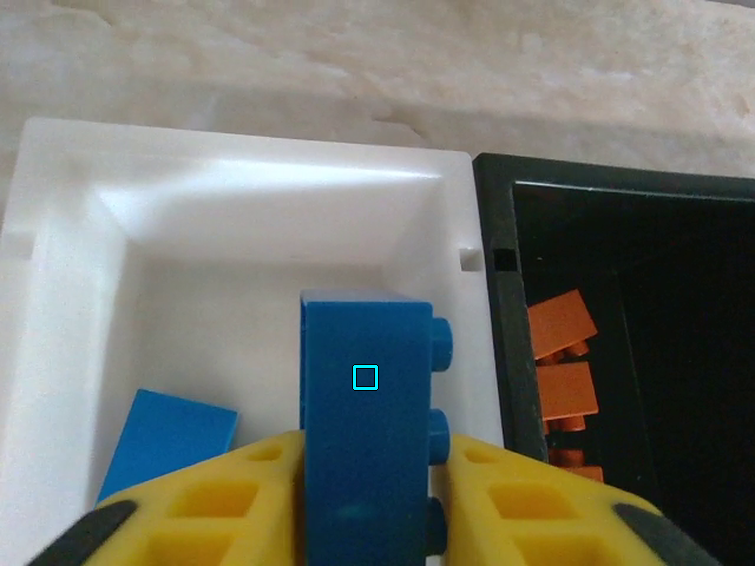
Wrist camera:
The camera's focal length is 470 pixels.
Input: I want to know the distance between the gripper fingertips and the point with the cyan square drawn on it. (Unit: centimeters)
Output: 3.2 centimeters
